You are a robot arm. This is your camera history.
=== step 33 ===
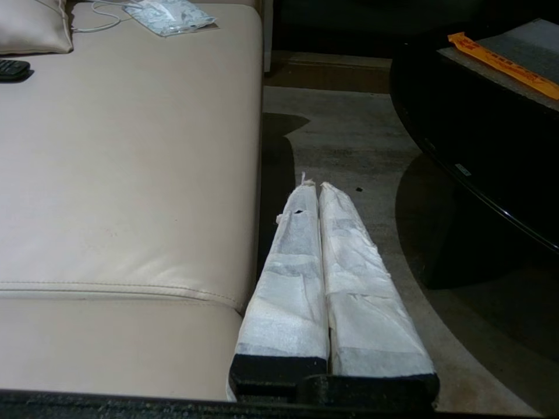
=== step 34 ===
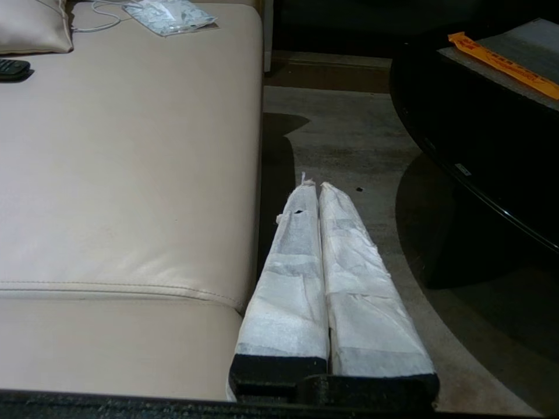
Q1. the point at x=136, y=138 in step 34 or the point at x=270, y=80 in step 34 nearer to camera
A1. the point at x=136, y=138 in step 34

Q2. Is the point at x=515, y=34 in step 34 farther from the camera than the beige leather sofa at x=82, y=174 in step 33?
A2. yes

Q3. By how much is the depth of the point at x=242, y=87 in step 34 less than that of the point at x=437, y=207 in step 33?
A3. 47.0 cm

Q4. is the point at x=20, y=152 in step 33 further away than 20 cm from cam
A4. yes

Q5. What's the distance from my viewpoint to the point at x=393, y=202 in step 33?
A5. 109.9 cm

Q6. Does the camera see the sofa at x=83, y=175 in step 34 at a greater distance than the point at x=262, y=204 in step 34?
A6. no

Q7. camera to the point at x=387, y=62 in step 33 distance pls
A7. 170.8 cm

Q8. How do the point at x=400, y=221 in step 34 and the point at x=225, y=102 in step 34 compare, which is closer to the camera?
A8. the point at x=225, y=102 in step 34

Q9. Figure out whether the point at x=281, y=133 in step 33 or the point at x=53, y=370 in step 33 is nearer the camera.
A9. the point at x=53, y=370 in step 33

